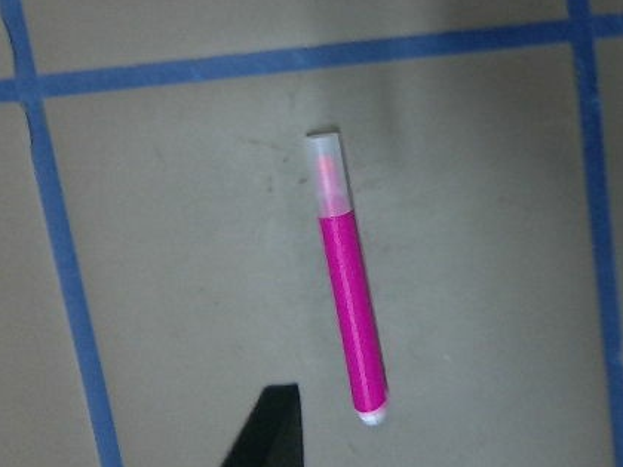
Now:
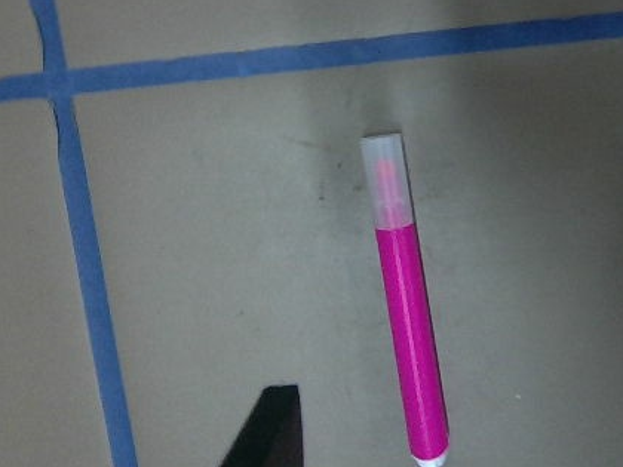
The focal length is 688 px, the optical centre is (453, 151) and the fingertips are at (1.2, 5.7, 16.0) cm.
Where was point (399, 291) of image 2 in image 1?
[340, 271]
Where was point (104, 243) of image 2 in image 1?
[76, 231]
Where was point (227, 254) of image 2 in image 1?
[187, 237]
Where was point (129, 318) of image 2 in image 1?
[100, 292]
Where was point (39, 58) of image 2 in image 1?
[10, 65]
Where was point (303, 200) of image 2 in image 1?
[253, 192]
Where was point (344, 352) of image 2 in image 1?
[294, 322]
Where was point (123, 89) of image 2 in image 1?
[89, 93]
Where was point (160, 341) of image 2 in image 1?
[129, 312]
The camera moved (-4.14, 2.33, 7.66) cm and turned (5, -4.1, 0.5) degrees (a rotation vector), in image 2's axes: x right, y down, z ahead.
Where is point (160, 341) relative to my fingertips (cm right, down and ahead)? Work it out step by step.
In image 1: (129, 312)
Lens distortion: too large to triangulate
Depth ≈ 27.4 cm
Right of the camera = (x − centre x) × depth ÷ focal length = (160 − 453) × 27.4 ÷ 688 = -11.7 cm
Down from the camera = (y − centre y) × depth ÷ focal length = (341 − 151) × 27.4 ÷ 688 = 7.6 cm
From the fingertips = (right, down, depth) − fingertips = (-11.7, 7.6, 27.4) − (1.2, 5.7, 16.0) = (-12.9, 1.9, 11.4) cm
Is that point where the fingertips would close? no
